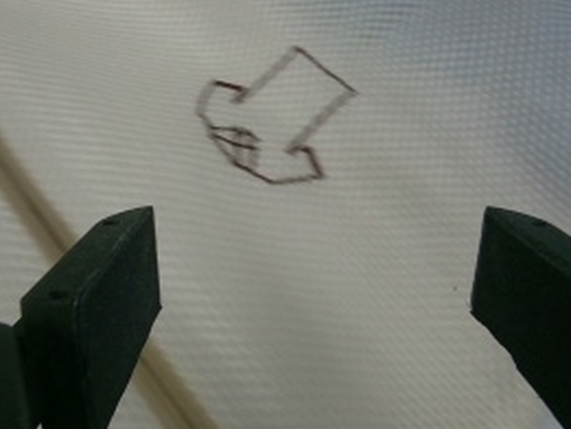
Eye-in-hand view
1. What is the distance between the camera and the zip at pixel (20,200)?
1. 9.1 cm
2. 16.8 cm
2
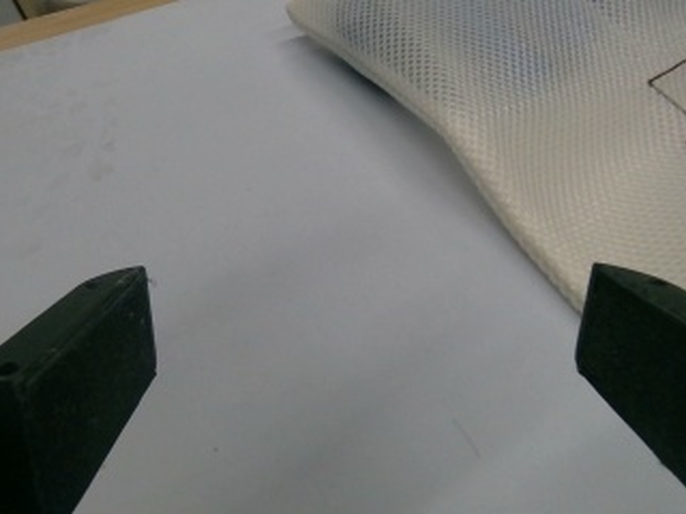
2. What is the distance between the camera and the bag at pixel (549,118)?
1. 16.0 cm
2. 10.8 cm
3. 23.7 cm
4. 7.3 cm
3
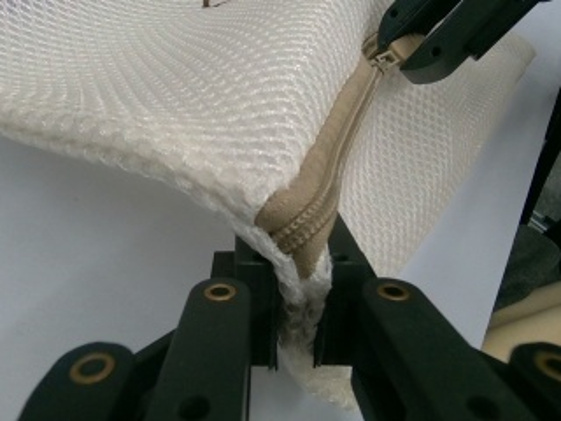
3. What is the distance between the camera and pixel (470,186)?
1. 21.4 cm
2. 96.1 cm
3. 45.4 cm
1
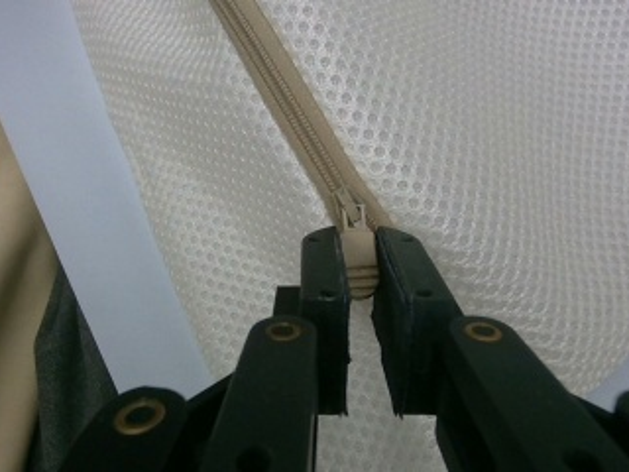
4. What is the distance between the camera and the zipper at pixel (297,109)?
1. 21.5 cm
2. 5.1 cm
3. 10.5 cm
3
